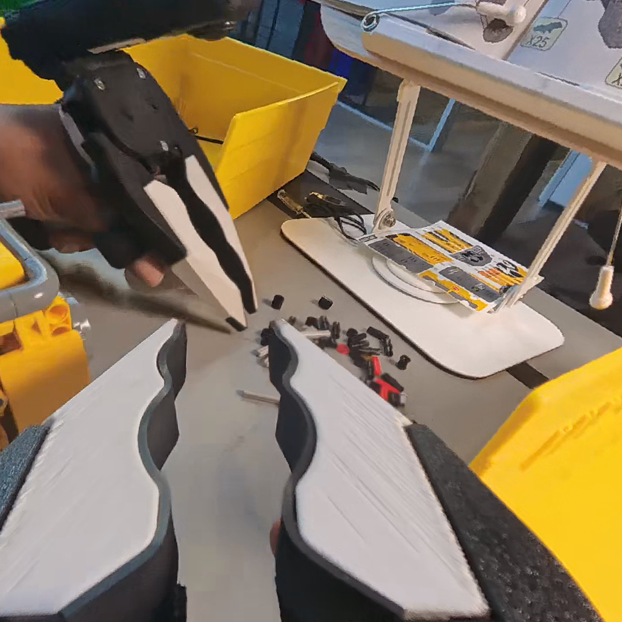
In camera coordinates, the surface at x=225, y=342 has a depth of 29.9cm.
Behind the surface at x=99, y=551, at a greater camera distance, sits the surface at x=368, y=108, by 487.2cm.
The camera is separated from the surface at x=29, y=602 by 5.4cm.
